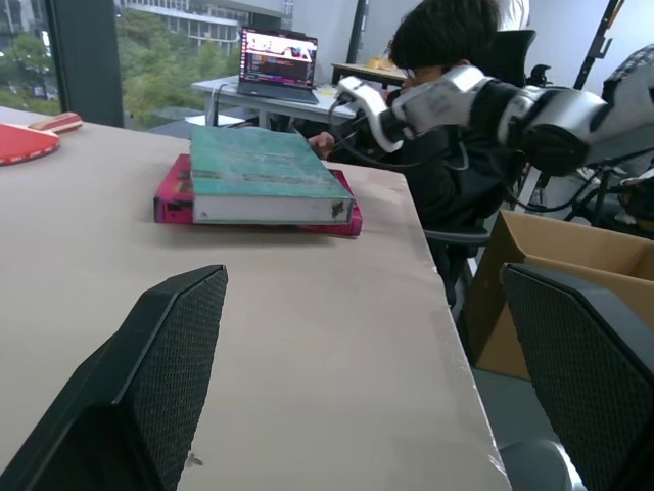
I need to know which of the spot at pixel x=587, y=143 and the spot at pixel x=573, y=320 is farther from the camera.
the spot at pixel x=587, y=143
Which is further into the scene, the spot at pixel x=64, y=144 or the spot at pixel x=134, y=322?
the spot at pixel x=64, y=144
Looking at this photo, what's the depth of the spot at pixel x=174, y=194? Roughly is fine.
about 16 inches
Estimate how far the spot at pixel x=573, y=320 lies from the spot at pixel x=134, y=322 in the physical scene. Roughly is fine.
about 3 inches
